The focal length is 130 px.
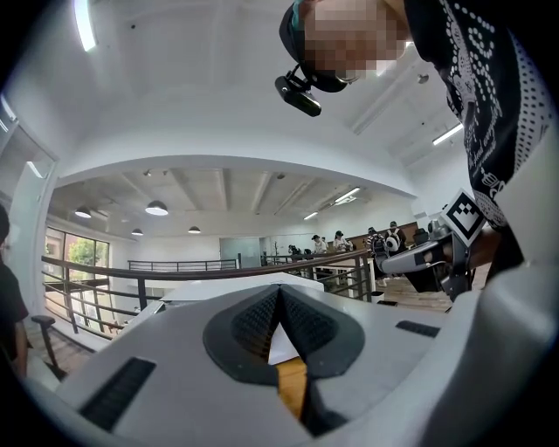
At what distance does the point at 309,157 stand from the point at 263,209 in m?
4.116

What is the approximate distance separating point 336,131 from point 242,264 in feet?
17.569

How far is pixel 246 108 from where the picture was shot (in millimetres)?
1561

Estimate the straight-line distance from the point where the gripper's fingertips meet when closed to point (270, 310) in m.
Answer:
0.028

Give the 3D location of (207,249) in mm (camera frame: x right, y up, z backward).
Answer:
(-2712, -1007, -4626)

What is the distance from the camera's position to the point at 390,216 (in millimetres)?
3696

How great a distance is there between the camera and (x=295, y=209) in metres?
5.518

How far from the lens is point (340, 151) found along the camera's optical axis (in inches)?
76.10

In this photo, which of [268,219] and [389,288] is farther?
[268,219]

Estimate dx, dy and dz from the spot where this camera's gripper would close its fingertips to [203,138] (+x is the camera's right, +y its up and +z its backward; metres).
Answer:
(-0.864, 1.006, -1.119)

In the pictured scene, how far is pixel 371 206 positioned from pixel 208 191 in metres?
5.815

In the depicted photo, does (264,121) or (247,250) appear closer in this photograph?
(264,121)

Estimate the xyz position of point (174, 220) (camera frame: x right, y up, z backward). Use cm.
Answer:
(-404.0, 8.8, -434.8)

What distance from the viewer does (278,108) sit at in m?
1.745

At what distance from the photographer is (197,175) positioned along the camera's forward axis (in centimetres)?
335.5

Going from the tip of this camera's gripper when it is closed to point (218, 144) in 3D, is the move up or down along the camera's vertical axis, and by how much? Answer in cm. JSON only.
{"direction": "up", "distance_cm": 91.7}

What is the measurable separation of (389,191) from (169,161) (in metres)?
3.939

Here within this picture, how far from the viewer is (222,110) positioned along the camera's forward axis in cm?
143.2

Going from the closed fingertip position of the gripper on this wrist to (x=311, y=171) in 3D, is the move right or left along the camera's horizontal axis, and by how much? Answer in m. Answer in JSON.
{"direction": "right", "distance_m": 0.425}

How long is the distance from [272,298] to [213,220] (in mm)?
5531

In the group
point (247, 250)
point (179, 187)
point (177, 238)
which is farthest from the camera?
point (247, 250)

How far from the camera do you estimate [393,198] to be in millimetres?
3727

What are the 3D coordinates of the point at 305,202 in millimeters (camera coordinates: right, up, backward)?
(1045, 793, -5215)

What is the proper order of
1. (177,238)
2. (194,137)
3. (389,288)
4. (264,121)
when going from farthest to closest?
(177,238)
(389,288)
(264,121)
(194,137)

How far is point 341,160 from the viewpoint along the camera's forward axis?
6.141 ft

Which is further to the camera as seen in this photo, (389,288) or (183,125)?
(389,288)

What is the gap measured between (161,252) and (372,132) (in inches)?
285.47
